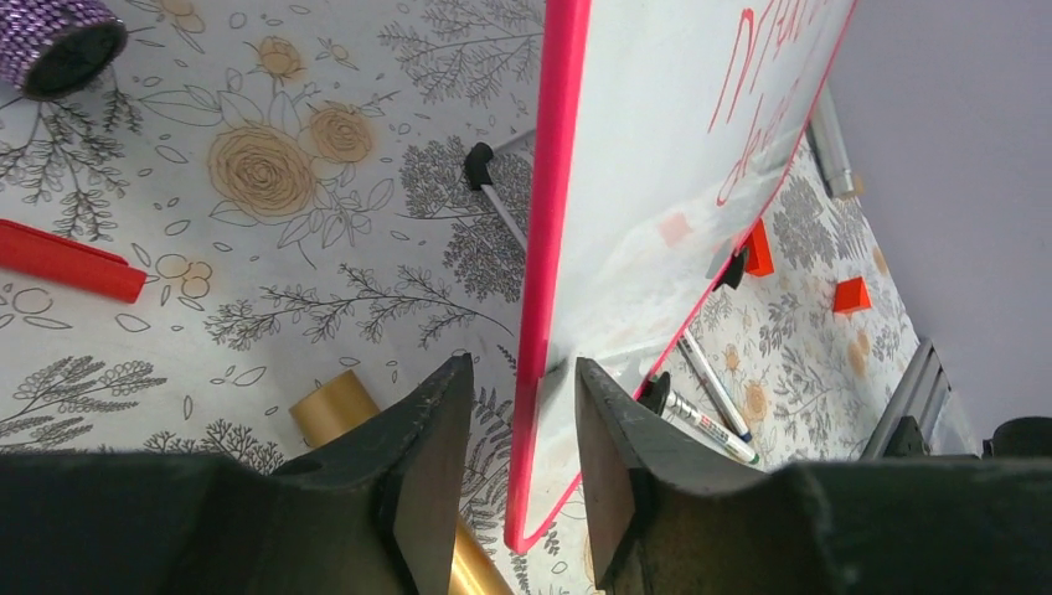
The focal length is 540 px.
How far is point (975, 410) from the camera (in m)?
0.723
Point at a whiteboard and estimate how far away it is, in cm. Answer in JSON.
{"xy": [681, 79], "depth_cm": 13.3}
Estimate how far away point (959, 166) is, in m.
0.649
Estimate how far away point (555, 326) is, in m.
0.126
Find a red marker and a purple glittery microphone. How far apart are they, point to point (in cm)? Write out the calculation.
Red marker: pixel (41, 254), depth: about 15.3 cm
Purple glittery microphone: pixel (63, 36), depth: about 14.9 cm
Offset across the image: about 6.2 cm
Depth offset = 15.3 - 14.9 = 0.4 cm
Distance = sqrt(offset across the image^2 + depth offset^2) = sqrt(6.2^2 + 0.4^2) = 6.2 cm
